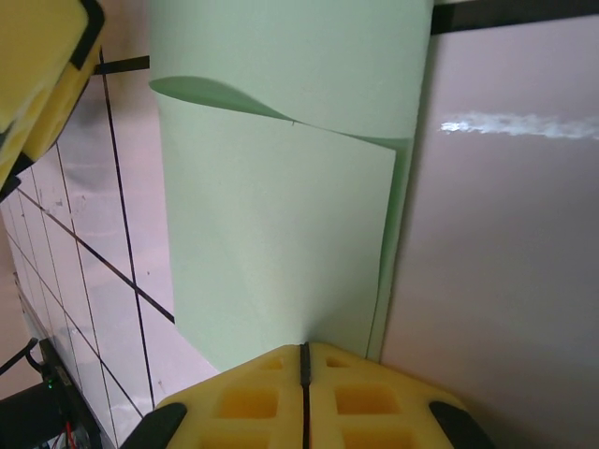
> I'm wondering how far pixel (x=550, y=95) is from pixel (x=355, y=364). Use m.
0.058 m.
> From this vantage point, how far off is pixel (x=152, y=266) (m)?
0.161 m.
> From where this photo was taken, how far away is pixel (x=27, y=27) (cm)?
8.5 cm.
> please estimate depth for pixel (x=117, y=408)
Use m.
0.279 m.
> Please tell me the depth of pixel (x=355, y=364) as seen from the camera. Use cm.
7.7 cm.
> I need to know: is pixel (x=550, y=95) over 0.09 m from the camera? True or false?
False.
